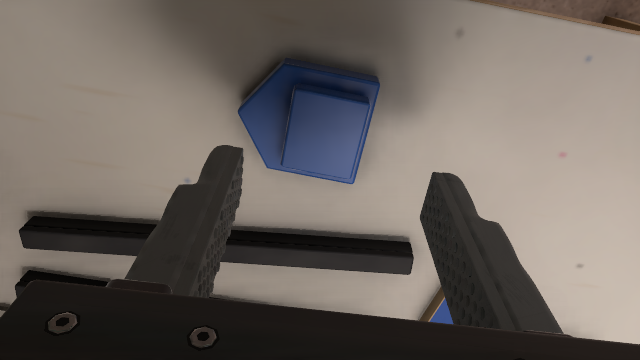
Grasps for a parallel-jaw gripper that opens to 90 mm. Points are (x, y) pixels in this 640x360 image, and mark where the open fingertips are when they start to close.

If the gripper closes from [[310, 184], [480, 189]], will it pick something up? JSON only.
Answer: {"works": false, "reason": "slips"}

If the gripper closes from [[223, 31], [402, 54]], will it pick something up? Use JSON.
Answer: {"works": false, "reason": "slips"}

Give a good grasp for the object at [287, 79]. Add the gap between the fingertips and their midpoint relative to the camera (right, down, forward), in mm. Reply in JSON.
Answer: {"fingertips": [[216, 101], [390, 136]], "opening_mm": 80, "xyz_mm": [-7, -28, 208]}

